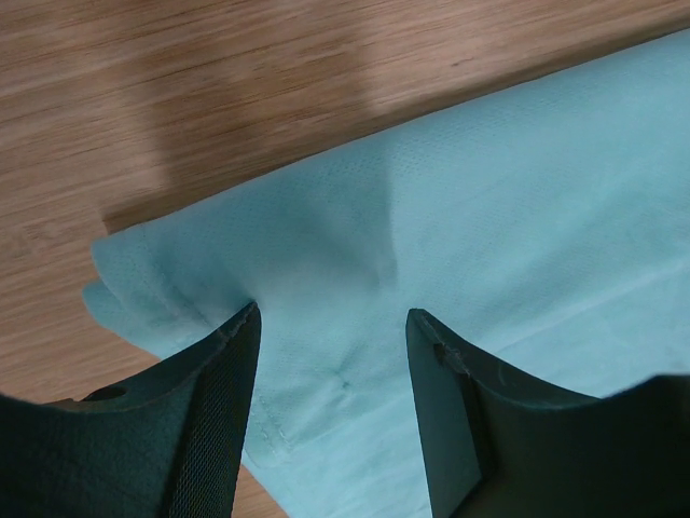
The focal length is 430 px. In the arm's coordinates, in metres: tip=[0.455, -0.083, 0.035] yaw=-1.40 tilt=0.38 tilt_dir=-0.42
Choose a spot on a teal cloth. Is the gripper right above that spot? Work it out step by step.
Teal cloth: at (521, 213)
Spot straight below the gripper: (332, 300)
Error right in the picture ≈ 0.072 m
Error up in the picture ≈ 0.027 m
Picture right, in the arm's axes = (cos(yaw), sin(yaw)) = (cos(-1.40), sin(-1.40)) = (0.170, -0.985)
Picture up, in the arm's axes = (-sin(yaw), cos(yaw)) = (0.985, 0.170)
Move = error right × picture right + error up × picture up = 0.072 × (0.170, -0.985) + 0.027 × (0.985, 0.170) = (0.039, -0.066) m
New position = tip + move = (0.455, -0.083) + (0.039, -0.066) = (0.494, -0.149) m
Distance to move = √(0.039² + (-0.066)²) = 0.077 m
Lined up (within 0.02 m)? 0.077 ≥ 0.02, so no
